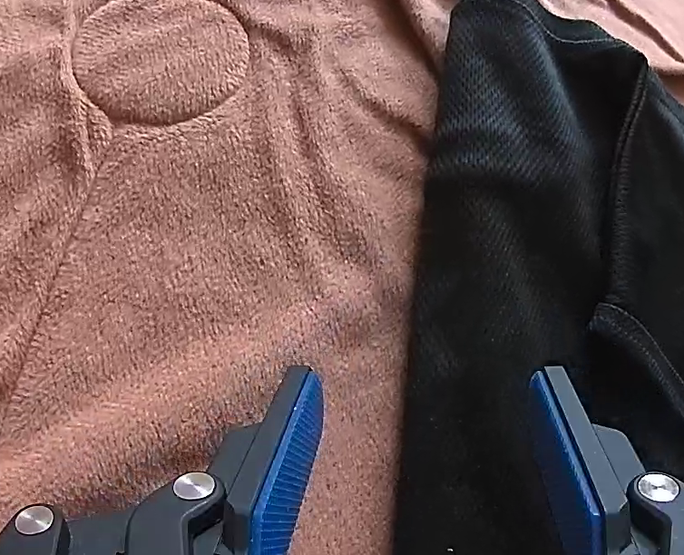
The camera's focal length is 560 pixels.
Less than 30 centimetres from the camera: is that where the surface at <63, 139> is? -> yes
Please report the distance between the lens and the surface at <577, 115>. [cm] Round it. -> It's roughly 18 centimetres from the lens.
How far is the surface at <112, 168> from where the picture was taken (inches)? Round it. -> It's roughly 6 inches from the lens.
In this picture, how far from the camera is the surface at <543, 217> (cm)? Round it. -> Estimated at 16 centimetres.
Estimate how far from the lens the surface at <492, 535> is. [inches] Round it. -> Approximately 5 inches.
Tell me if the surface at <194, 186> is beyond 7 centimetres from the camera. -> yes
